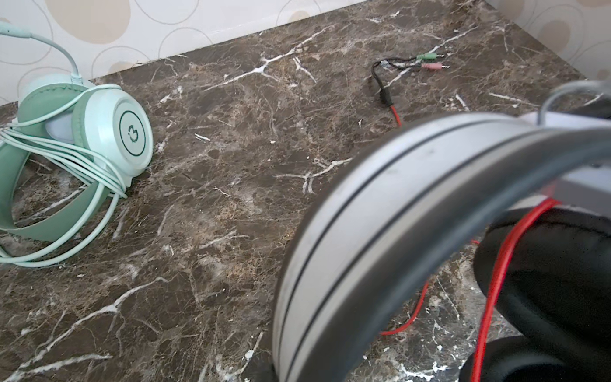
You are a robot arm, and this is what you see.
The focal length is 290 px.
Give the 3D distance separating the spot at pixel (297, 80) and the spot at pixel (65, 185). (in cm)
37.0
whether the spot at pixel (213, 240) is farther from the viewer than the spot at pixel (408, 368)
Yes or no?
yes
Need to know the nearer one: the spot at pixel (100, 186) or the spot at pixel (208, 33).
spot at pixel (100, 186)
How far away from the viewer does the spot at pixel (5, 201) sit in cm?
33.5
